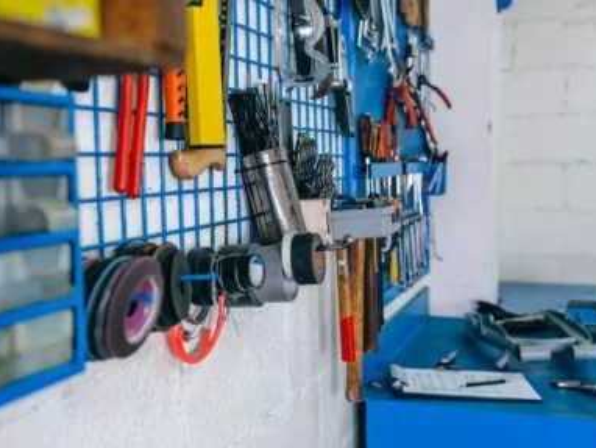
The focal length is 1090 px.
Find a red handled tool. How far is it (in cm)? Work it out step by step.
Location: (133, 133)
Edge pixels: (128, 195), (133, 75)
Apparent size = sqrt((133 - 128)**2 + (195 - 75)**2) = 120 px
Physical size ~ 14.0 cm
Distance from the camera = focal length * physical size / apparent size = 1090 * 14.0 / 120 = 127.2 cm
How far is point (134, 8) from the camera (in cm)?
94.7
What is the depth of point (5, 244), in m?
0.970
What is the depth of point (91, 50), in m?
0.895
